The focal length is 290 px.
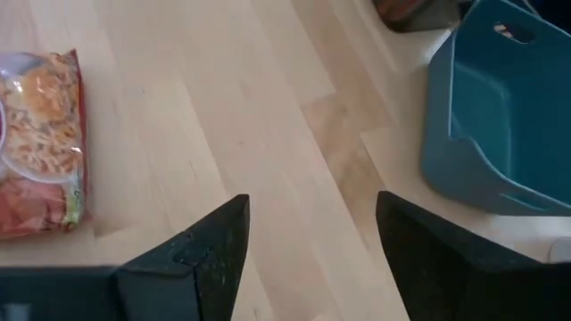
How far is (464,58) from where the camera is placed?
348 millimetres

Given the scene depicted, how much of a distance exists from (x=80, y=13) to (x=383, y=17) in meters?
0.313

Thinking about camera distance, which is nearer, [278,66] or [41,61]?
[41,61]

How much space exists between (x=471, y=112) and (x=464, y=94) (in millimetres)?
25

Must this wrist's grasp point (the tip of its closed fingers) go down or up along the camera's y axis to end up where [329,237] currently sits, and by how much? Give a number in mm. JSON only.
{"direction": "down", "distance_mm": 46}

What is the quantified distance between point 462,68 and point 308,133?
23.2cm

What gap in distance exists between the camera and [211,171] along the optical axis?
0.769 feet

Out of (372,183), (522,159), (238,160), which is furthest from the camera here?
(522,159)

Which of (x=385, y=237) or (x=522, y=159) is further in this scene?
(x=522, y=159)

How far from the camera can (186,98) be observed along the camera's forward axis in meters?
0.249

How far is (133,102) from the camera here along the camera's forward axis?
0.771ft

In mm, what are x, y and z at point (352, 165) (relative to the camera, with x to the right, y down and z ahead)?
(64, 4, 275)

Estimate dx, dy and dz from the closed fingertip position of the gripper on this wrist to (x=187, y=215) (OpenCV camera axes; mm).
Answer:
(-83, 22, 109)

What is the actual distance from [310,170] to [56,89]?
19.7 centimetres

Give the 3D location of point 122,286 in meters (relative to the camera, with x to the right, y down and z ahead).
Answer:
(-0.020, 0.016, 0.036)

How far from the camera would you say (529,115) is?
331mm

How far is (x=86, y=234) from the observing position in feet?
0.642

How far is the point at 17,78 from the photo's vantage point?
0.183 m

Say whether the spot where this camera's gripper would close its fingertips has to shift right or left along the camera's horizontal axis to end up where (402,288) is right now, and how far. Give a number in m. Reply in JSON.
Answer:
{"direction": "right", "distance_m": 0.025}

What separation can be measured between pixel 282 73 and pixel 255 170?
0.105m

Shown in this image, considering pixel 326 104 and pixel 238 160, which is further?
pixel 326 104

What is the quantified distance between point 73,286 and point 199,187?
19.6cm

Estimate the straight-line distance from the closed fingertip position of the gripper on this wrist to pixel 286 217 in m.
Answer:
0.134

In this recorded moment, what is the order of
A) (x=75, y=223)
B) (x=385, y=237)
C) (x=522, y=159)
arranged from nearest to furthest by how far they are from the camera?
(x=385, y=237)
(x=75, y=223)
(x=522, y=159)

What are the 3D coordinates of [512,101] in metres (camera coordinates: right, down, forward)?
(0.282, -0.074, 0.356)

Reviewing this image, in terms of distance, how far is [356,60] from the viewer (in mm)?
320

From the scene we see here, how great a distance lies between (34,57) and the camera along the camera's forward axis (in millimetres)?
197
